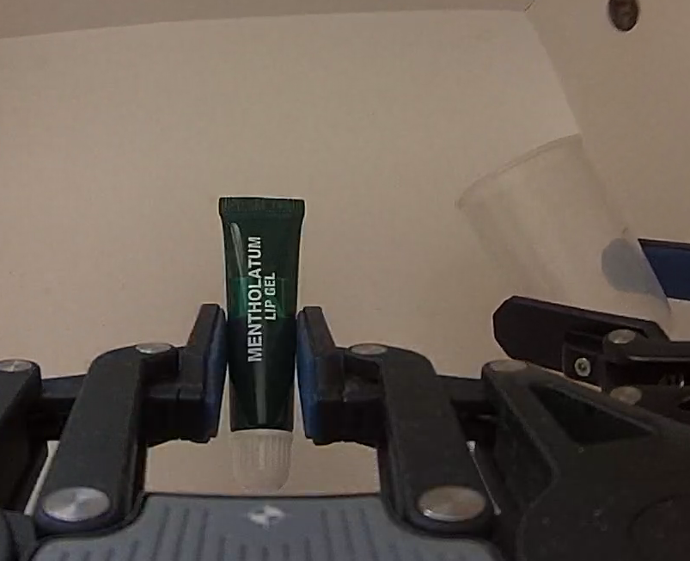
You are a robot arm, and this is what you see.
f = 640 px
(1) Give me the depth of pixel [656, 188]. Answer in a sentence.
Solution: Pixel [656, 188] lies at roughly 27.3 centimetres from the camera.
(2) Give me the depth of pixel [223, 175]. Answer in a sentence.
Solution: Pixel [223, 175] lies at roughly 24.6 centimetres from the camera.
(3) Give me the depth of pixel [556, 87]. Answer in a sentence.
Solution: Pixel [556, 87] lies at roughly 31.5 centimetres from the camera.
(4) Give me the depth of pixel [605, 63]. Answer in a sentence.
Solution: Pixel [605, 63] lies at roughly 28.3 centimetres from the camera.
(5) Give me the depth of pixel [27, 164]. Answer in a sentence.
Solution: Pixel [27, 164] lies at roughly 22.1 centimetres from the camera.
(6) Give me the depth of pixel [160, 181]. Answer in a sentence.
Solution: Pixel [160, 181] lies at roughly 23.7 centimetres from the camera.
